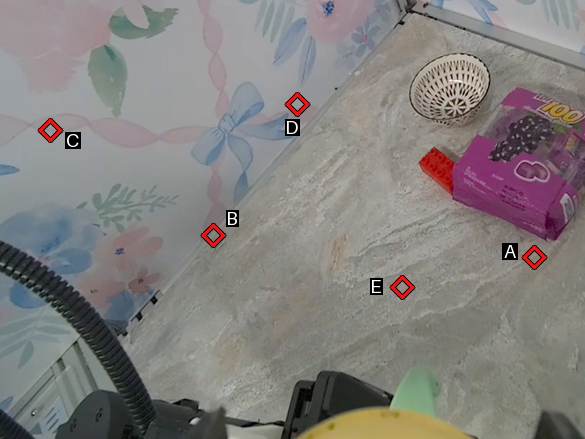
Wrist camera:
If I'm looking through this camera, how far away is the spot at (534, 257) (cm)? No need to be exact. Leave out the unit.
53
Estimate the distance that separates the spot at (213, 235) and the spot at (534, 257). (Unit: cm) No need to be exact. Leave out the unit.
49
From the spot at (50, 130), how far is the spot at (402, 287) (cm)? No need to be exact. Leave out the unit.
48
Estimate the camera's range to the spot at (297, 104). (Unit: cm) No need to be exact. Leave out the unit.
87
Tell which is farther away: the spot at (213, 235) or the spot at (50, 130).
spot at (213, 235)
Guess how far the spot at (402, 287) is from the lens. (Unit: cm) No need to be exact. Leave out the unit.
60
